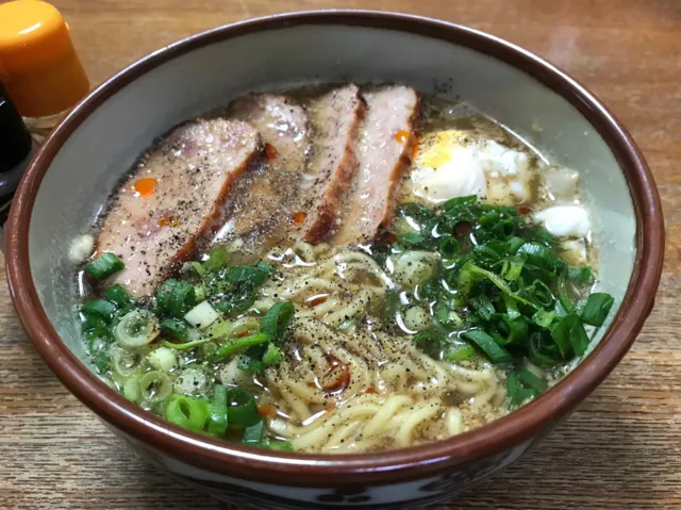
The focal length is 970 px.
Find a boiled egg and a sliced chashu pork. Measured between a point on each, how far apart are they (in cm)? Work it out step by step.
Boiled egg: at (469, 169), depth ≈ 32.0 cm
Sliced chashu pork: at (176, 199), depth ≈ 31.6 cm
Gap across the image ≈ 9.7 cm
Depth gap = 32.0 - 31.6 = 0.4 cm
Straight-line distance = √(gap across the image² + depth gap²) = √(9.7² + 0.4²) = 9.7 cm
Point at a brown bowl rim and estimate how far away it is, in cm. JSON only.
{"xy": [352, 462], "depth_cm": 22.0}
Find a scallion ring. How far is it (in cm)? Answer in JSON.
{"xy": [136, 329], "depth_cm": 27.9}
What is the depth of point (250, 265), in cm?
30.1
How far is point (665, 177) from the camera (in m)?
0.345
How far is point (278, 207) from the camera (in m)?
0.315
